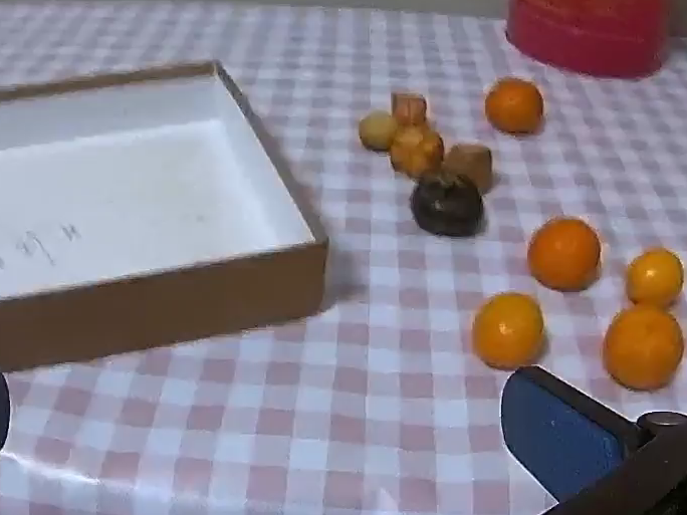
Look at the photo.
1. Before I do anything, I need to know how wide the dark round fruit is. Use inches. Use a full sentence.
The dark round fruit measures 1.7 inches across.
